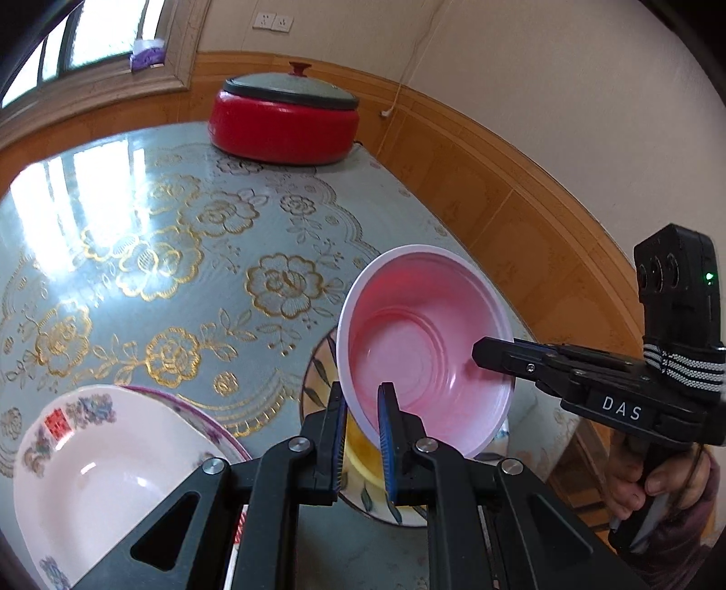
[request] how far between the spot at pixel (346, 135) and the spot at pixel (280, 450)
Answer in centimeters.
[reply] Straight line: 56.3 centimeters.
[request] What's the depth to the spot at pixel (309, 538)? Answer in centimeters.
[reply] That's 16.0 centimeters.
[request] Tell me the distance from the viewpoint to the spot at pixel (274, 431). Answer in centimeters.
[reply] 20.4 centimeters or so.
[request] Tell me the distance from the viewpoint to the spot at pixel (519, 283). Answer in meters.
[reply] 1.046 meters.
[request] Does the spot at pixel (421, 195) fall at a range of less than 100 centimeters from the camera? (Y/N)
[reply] N
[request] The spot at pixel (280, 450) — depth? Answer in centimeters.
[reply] 7.5 centimeters, roughly.
